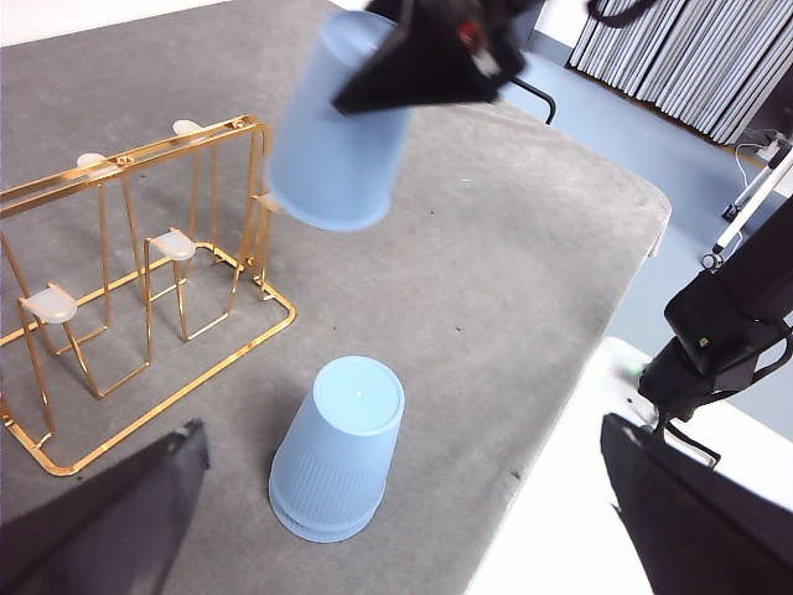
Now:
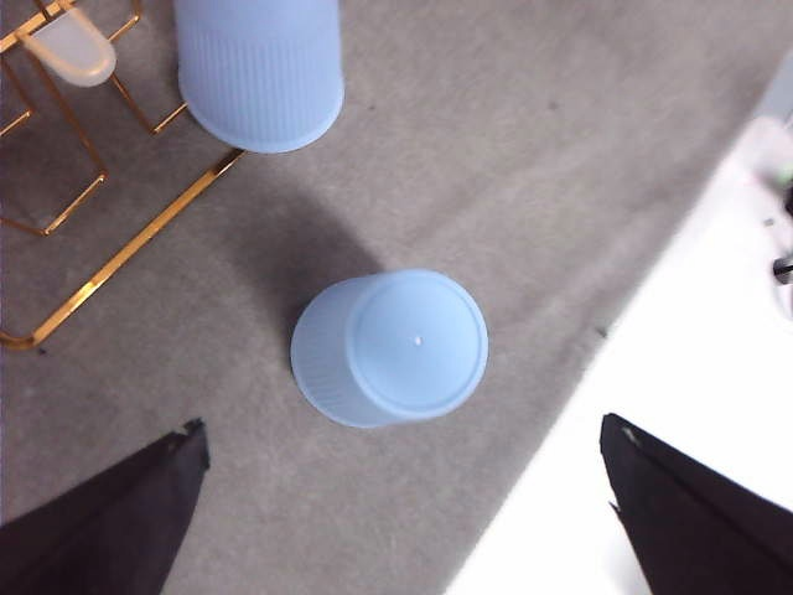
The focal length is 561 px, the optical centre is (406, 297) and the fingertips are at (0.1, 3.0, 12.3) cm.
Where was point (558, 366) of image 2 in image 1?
[484, 500]
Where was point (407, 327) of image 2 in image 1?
[352, 386]
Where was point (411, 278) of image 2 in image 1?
[353, 362]
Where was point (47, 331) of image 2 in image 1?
[84, 464]
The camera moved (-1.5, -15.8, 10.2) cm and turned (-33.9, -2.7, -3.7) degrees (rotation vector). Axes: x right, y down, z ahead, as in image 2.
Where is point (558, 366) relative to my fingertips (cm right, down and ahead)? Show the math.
Same point in image 1: (484, 500)
Lens distortion: small
Corrected for the turn = (484, 500) rotated by (33.9, 2.7, 3.7) degrees = (507, 163)
Disparity in y = 163 - 366 = -203 px
Pixels from centre = 163 - 297 = -134 px
Depth = (focal length × move down - pixels from centre × move ahead) / disparity = (561 × (-15.8) - (-134) × 10.2) / (-203) = (-8863.8 - (-1366.8)) / (-203) = -7497 / (-203) = 36.9 cm
Right of the camera = (x - centre x) × depth / focal length = (558 - 406) × 36.9 / 561 = 10.0 cm
Down from the camera = (y - centre y) × depth / focal length = (366 - 297) × 36.9 / 561 = 4.5 cm
Offset = (right, down, depth) - fingertips = (10.0, 4.5, 36.9) - (0.1, 3.0, 12.3) = (9.9, 1.5, 24.6) cm
Between the fingers? no
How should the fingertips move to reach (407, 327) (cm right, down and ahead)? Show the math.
Same point in image 1: (352, 386)
Lens distortion: small
Corrected for the turn = (352, 386) rotated by (33.9, 2.7, 3.7) degrees = (381, 34)
Disparity in y = 34 - 327 = -293 px
Pixels from centre = 34 - 297 = -263 px
Depth = (focal length × move down - pixels from centre × move ahead) / disparity = (561 × (-15.8) - (-263) × 10.2) / (-293) = (-8863.8 - (-2682.6)) / (-293) = -6181.2 / (-293) = 21.1 cm
Right of the camera = (x - centre x) × depth / focal length = (407 - 406) × 21.1 / 561 = 0.0 cm
Down from the camera = (y - centre y) × depth / focal length = (327 - 297) × 21.1 / 561 = 1.1 cm
Offset = (right, down, depth) - fingertips = (0.0, 1.1, 21.1) - (0.1, 3.0, 12.3) = (-0.1, -1.9, 8.8) cm
Between the fingers? no
